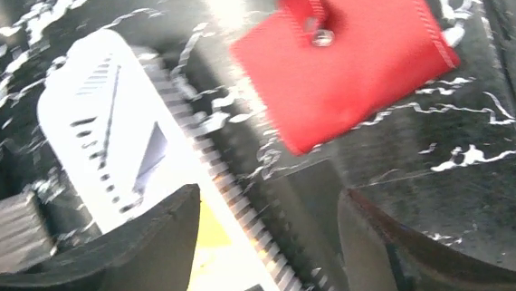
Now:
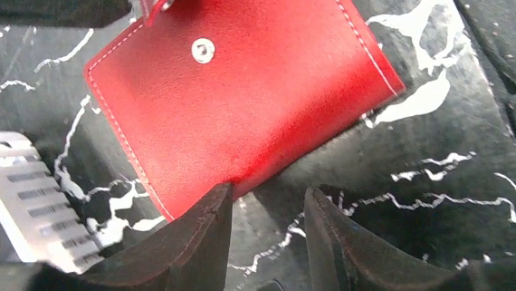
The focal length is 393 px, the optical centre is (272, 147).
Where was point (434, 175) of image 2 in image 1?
[445, 91]
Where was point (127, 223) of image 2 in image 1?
[227, 116]
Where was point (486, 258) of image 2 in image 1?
[472, 146]
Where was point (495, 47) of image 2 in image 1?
[499, 6]
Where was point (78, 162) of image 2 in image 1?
[189, 71]
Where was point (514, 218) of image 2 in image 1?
[492, 122]
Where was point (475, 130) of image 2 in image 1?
[475, 63]
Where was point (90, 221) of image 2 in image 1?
[200, 113]
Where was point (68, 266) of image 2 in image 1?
[191, 140]
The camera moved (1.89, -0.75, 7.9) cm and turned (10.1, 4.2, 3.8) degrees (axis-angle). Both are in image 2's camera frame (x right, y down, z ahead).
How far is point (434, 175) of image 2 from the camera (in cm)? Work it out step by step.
Same point in image 1: (445, 91)
Lens distortion: small
Without the rotation = (445, 91) rotated by (-10.1, -4.2, -3.8) degrees = (408, 151)
Disparity in x = 408 − 434 = -26 px
Pixels from centre = 408 − 272 = 136 px
Depth = (focal length × move right − pixels from centre × move ahead) ÷ disparity = (393 × 1.89 − 136 × 7.9) ÷ (-26) = (742.77 − 1074.4) ÷ (-26) = -331.63 ÷ (-26) = 12.8 cm
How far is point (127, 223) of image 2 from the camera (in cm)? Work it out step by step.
Same point in image 1: (227, 116)
Lens distortion: small
Without the rotation = (227, 116) rotated by (-10.1, -4.2, -3.8) degrees = (198, 190)
Disparity in x = 198 − 127 = 71 px
Pixels from centre = 198 − 272 = -74 px
Depth = (focal length × move right − pixels from centre × move ahead) ÷ disparity = (393 × 1.89 − (-74) × 7.9) ÷ 71 = (742.77 − (-584.6)) ÷ 71 = 1327.37 ÷ 71 = 18.7 cm
